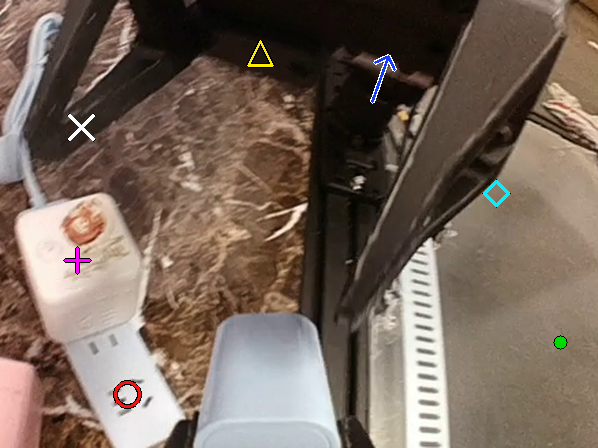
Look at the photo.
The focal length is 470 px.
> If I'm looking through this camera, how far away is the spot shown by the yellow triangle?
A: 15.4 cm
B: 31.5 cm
A
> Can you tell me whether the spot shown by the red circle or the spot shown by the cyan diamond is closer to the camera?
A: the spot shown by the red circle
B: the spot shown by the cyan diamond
A
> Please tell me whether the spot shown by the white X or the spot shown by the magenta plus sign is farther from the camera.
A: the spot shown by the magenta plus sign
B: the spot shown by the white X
A
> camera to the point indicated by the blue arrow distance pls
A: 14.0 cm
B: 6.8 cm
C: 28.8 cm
A
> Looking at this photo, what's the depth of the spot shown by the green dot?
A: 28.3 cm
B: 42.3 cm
B
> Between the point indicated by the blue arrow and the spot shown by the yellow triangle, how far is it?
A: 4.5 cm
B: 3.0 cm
A
